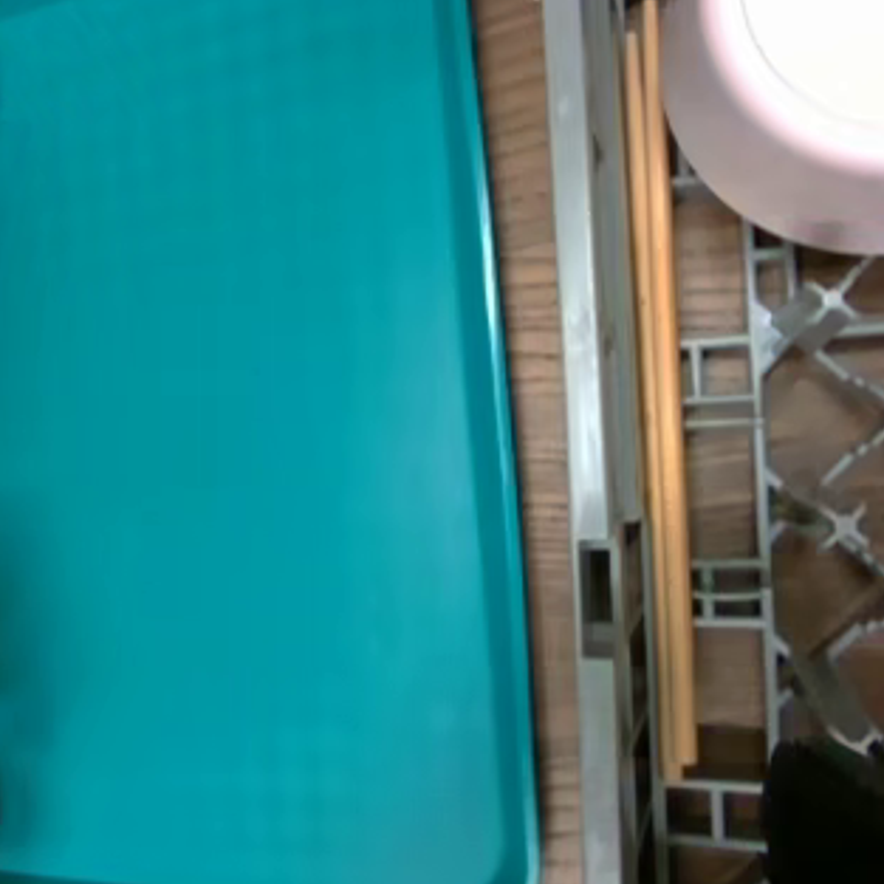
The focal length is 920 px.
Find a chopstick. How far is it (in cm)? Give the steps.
Location: (645, 125)
Edge pixels: (638, 16), (679, 777)
Size in pixels = sqrt((679 - 638)^2 + (777 - 16)^2) = 762 px
True size ≈ 24.7 cm
Distance from the camera = focal length * true size / size in pixels = 920 * 24.7 / 762 = 29.8 cm
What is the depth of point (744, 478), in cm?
29.9
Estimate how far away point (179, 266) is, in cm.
37.8
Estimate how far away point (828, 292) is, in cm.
27.8
